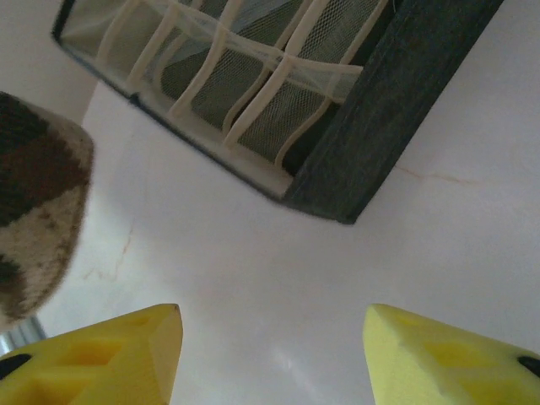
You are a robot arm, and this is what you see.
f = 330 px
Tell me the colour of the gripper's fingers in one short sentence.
The gripper's fingers are yellow.
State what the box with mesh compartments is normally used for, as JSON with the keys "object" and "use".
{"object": "box with mesh compartments", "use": "storing and sorting small items"}
Estimate depth: the brown sock at (38, 211). Answer in inches.
3.0in
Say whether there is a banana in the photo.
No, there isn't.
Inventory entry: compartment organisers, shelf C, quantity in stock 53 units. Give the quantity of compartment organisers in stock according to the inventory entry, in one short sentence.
There are 53 units in stock.
